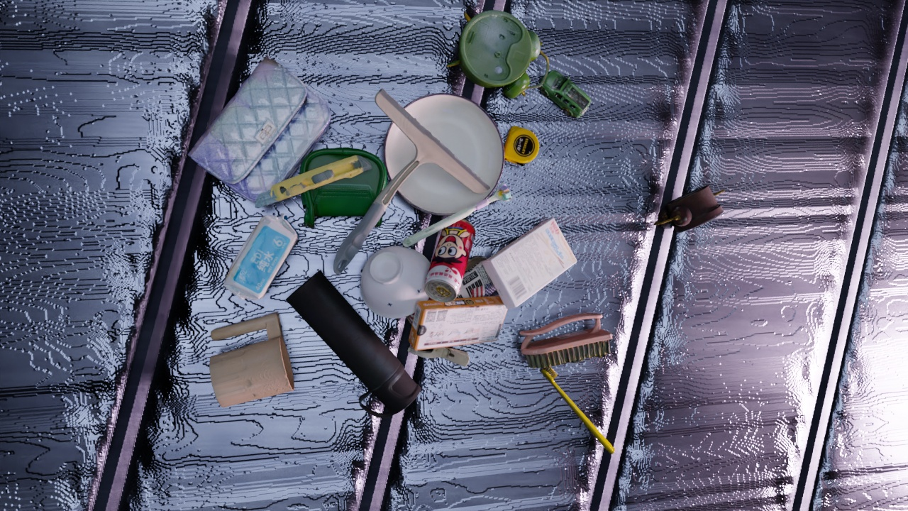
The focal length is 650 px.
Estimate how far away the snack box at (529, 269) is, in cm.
103.7
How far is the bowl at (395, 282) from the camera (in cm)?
98.1
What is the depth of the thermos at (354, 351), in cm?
99.2
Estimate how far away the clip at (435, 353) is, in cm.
103.6
